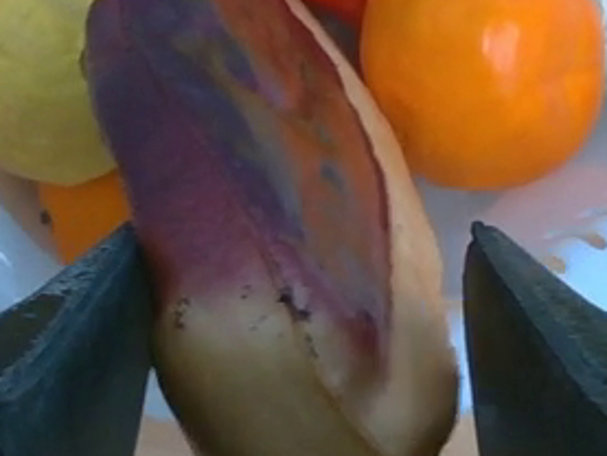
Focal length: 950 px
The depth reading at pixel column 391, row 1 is 0.262 m.
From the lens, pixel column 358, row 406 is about 0.118 m away.
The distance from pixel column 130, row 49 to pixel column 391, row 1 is 0.138 m.
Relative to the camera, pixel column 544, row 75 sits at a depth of 0.257 m.
